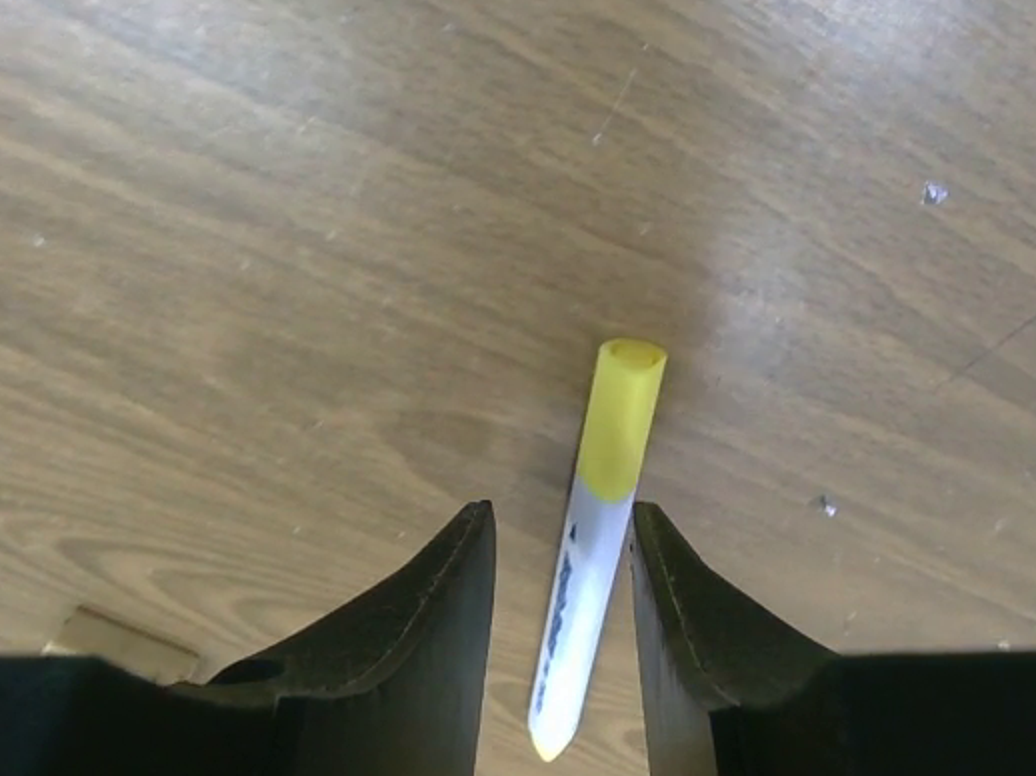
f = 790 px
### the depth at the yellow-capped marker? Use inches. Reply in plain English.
It's 5.5 inches away.

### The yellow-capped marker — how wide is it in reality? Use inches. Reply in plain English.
0.5 inches wide.

